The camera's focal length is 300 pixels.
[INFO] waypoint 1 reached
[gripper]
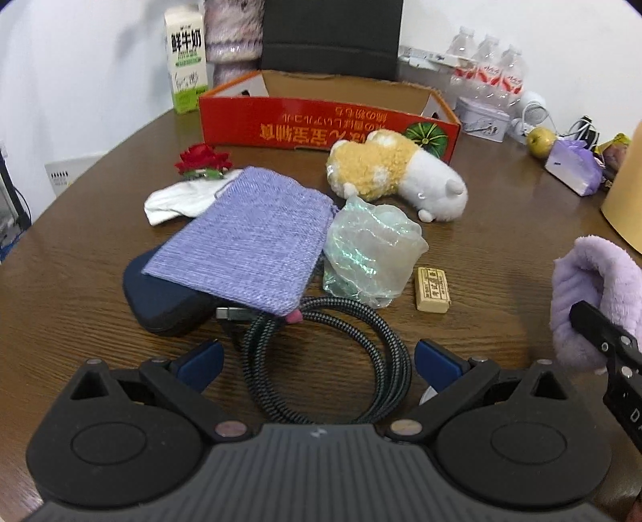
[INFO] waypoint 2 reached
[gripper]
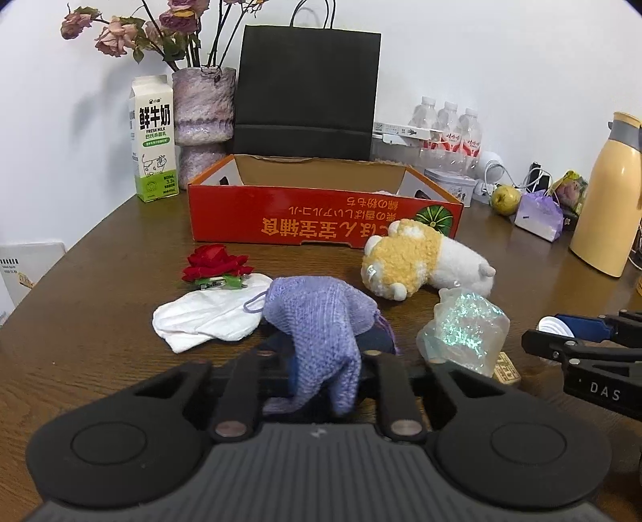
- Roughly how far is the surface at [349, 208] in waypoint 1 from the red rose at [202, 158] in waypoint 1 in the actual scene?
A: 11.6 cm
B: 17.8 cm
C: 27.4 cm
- B
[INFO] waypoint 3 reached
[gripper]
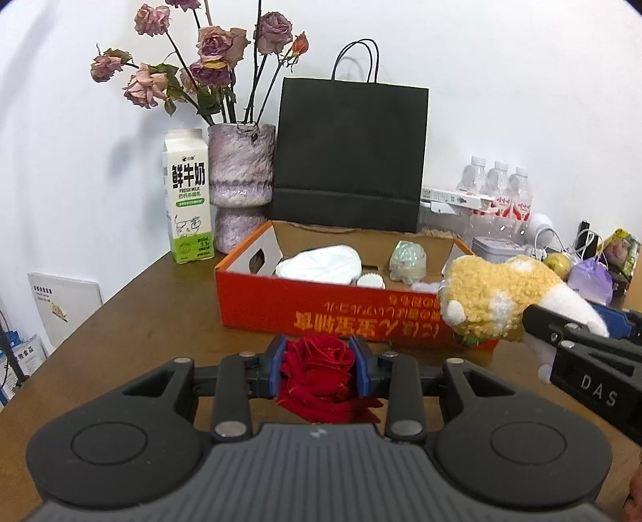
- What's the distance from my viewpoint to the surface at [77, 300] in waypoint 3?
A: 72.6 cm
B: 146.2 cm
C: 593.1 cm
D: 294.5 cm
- A
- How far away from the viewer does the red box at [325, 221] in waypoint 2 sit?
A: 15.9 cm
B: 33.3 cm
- B
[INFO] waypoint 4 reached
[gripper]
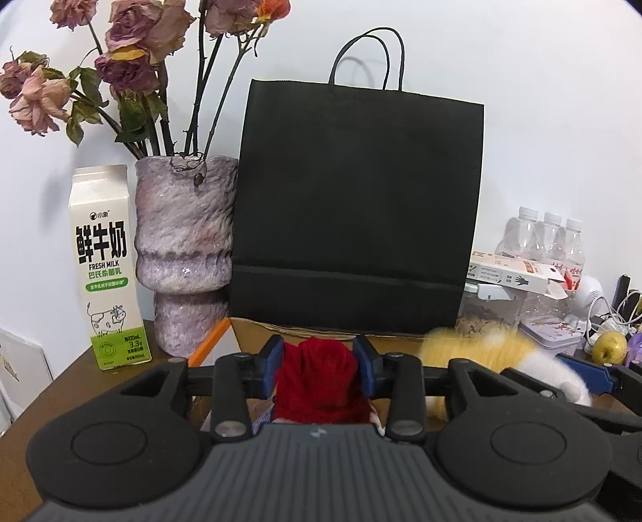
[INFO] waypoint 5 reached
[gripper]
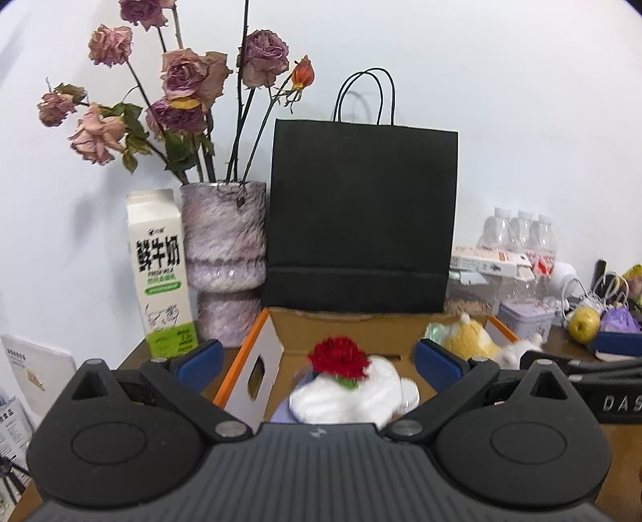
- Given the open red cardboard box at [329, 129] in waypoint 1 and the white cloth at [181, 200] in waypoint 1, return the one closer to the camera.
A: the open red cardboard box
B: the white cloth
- B
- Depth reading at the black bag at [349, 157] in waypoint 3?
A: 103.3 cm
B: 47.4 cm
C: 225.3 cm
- B
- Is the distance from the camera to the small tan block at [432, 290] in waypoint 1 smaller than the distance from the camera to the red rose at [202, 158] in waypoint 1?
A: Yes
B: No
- A
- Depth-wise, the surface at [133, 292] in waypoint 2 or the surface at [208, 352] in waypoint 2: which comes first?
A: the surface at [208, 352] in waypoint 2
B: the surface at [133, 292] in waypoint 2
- A
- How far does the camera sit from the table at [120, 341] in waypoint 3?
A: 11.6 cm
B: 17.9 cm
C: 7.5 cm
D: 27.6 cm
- D
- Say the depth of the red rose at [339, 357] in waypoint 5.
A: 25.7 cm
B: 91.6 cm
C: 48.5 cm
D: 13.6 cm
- A
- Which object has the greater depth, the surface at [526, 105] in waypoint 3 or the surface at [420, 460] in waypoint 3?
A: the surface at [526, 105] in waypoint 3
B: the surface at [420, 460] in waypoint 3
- A
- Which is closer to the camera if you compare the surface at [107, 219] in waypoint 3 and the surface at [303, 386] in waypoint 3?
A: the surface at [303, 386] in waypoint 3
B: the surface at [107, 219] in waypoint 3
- A
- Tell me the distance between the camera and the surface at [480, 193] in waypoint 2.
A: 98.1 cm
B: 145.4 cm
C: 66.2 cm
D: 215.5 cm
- C
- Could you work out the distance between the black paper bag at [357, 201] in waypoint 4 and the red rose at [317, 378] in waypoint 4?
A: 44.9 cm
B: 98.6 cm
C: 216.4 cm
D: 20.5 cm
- D
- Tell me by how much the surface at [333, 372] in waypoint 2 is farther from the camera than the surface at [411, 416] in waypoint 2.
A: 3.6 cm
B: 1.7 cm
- A
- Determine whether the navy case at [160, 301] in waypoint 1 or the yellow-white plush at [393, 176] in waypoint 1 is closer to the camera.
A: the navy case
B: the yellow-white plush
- A
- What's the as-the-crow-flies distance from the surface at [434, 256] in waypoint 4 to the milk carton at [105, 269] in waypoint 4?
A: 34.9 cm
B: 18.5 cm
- A
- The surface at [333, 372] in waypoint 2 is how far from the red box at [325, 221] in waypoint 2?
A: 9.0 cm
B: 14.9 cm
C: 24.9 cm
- C
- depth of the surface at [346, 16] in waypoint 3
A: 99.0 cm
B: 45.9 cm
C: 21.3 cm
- B
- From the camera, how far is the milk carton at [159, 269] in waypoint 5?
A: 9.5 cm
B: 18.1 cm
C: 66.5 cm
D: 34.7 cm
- D
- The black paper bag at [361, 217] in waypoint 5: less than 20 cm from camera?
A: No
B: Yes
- A
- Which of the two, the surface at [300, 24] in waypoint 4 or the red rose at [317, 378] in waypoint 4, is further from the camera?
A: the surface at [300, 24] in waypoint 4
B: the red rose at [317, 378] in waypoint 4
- A
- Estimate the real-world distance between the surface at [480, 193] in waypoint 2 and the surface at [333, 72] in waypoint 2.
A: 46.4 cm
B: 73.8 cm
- A
